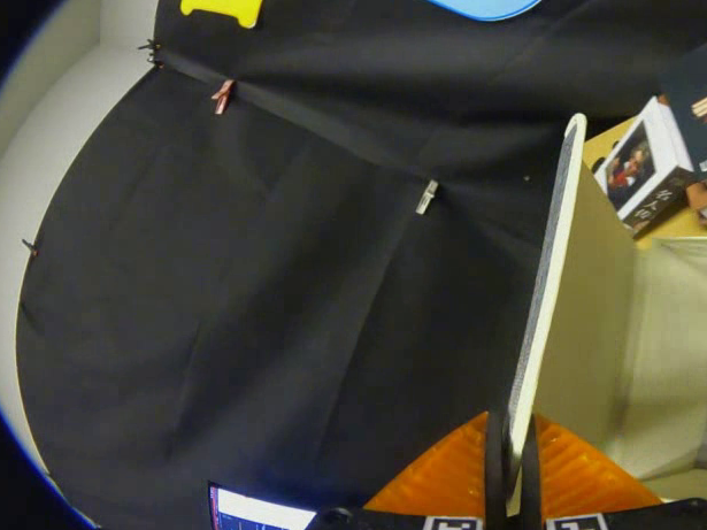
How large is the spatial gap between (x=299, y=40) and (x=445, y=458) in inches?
38.98

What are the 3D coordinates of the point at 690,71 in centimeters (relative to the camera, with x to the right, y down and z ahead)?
(43.7, -34.0, 30.9)

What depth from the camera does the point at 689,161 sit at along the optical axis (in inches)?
11.77

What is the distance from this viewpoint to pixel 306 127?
104.8cm

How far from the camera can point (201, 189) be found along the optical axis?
3.227 feet

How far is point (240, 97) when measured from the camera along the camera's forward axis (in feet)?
3.37

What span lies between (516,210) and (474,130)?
0.32 meters

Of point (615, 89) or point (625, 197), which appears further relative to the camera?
point (615, 89)

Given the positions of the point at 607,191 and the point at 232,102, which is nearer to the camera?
the point at 607,191

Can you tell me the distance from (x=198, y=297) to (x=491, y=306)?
810mm

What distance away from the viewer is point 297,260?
0.97 metres

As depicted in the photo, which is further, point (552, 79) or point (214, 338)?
point (214, 338)

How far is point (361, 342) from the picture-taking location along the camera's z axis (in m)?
0.95

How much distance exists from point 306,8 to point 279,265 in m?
0.71

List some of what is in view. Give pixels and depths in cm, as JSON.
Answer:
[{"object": "smaller book", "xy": [640, 169], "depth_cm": 40.4}]

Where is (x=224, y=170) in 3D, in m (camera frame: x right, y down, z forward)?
(-0.388, -0.286, 1.003)

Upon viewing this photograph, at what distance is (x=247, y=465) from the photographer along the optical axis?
82.7 centimetres

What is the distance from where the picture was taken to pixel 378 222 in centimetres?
103.4
